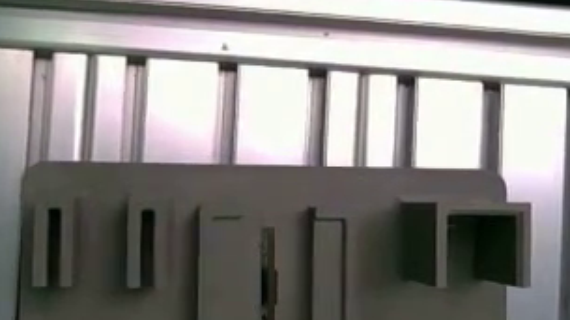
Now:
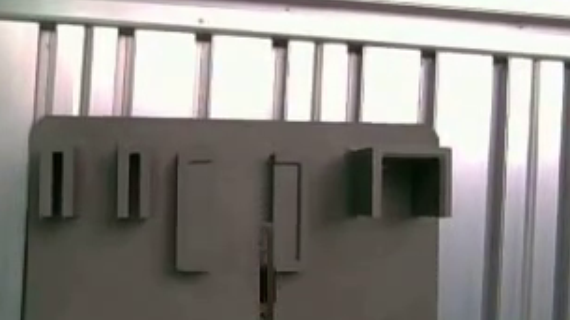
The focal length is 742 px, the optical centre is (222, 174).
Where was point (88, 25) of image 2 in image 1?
[92, 53]
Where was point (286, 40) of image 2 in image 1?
[325, 70]
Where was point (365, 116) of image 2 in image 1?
[418, 160]
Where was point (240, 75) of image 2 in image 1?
[270, 112]
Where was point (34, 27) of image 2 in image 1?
[27, 55]
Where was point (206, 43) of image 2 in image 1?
[231, 74]
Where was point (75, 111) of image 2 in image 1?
[76, 155]
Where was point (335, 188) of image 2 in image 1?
[384, 247]
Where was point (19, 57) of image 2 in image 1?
[10, 90]
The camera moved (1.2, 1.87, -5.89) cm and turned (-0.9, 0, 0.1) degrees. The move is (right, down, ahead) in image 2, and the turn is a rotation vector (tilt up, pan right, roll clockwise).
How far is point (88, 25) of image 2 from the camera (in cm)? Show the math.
In image 1: (92, 53)
Lens distortion: small
Without the rotation = (92, 53) rotated by (0.9, 0, -0.1) degrees = (91, 41)
Parallax in y = 41 - 25 = 16 px
Pixels from centre = 41 - 174 = -133 px
Depth = (focal length · move down - pixels from centre · move ahead) / parallax = (742 · 1.87 - (-133) · (-5.89)) / 16 = (1387.54 - 783.37) / 16 = 604.17 / 16 = 37.8 cm
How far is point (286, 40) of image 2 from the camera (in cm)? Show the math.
In image 1: (325, 70)
Lens distortion: small
Without the rotation = (325, 70) rotated by (0.9, 0, -0.1) degrees = (325, 58)
Parallax in x = 325 - 286 = 39 px
Pixels from centre = 325 - 222 = 103 px
Depth = (focal length · move right - pixels from centre · move ahead) / parallax = (742 · 1.2 - 103 · (-5.89)) / 39 = (890.4 - (-606.67)) / 39 = 1497.07 / 39 = 38.4 cm
